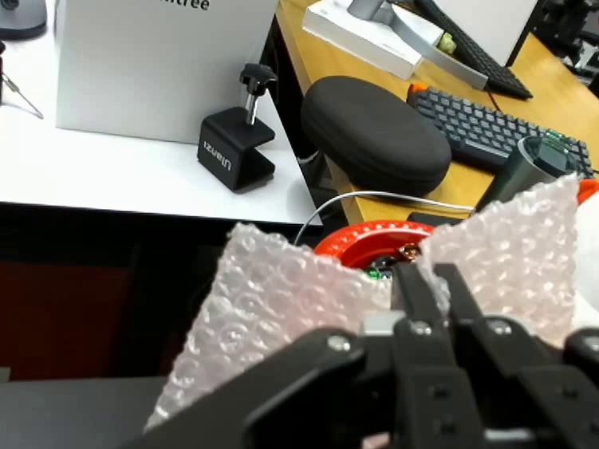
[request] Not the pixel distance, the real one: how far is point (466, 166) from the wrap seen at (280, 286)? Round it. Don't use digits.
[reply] Seventy-two centimetres
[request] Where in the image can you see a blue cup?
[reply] No blue cup in this image
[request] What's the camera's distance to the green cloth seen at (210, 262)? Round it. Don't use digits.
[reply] No green cloth in view
